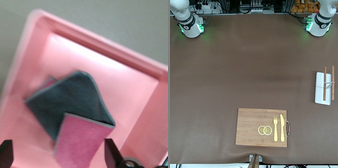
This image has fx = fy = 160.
the cloth at (x=73, y=120) camera depth (inches) = 12
camera range to the bin at (x=29, y=79) (inches) = 12
the point at (x=150, y=72) depth (inches) = 12
viewer distance to the point at (x=67, y=37) (inches) = 12
line length the point at (x=87, y=59) to the cloth at (x=73, y=120) (inches) = 5
line length the bin at (x=29, y=79) to the point at (x=16, y=11) (inches) = 5
distance camera to the point at (x=54, y=138) (inches) = 12
the point at (x=67, y=37) / the point at (x=54, y=138) distance (inches) = 8
